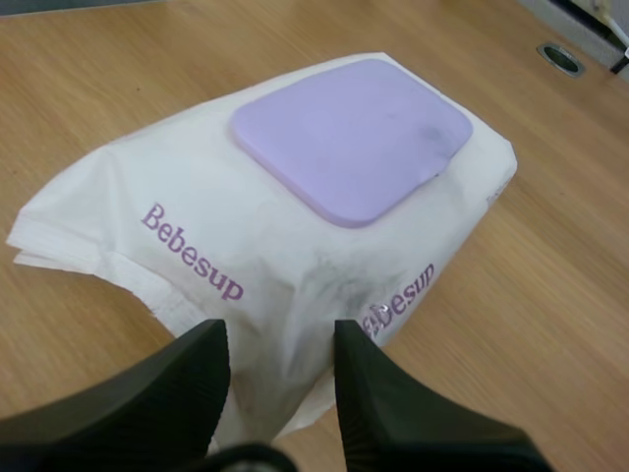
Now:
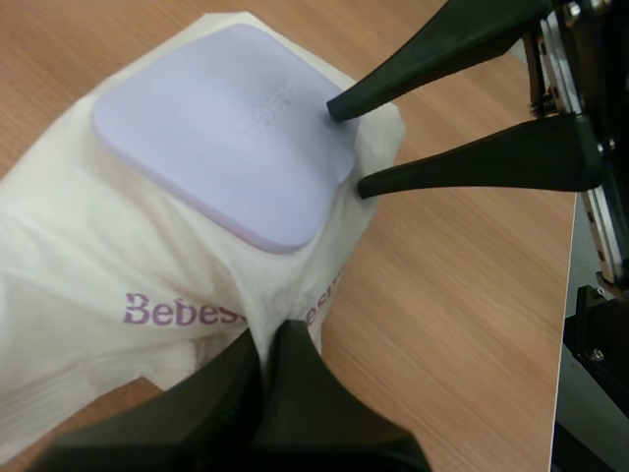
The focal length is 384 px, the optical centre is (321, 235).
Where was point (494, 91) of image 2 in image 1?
[599, 118]
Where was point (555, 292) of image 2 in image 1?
out of view
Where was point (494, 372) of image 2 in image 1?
[598, 395]
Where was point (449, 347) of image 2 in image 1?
[549, 363]
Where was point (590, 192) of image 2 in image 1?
out of view
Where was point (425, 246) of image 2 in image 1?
[524, 264]
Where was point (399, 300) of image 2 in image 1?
[498, 311]
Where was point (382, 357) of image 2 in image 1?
[482, 361]
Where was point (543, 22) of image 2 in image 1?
out of view
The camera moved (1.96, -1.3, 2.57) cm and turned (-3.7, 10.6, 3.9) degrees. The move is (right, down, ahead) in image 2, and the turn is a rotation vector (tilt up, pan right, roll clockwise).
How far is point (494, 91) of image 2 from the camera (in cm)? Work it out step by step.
In image 1: (599, 118)
Lens distortion: small
Corrected for the turn = (599, 118) rotated by (3.7, -10.6, -3.9) degrees = (499, 89)
Disparity in x = 499 - 494 = 5 px, too small to triangulate
Depth by eye ≈ 45.5 cm
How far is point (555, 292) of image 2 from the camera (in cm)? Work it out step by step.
In image 1: out of view, so can't triangulate
Depth by eye ≈ 29.4 cm
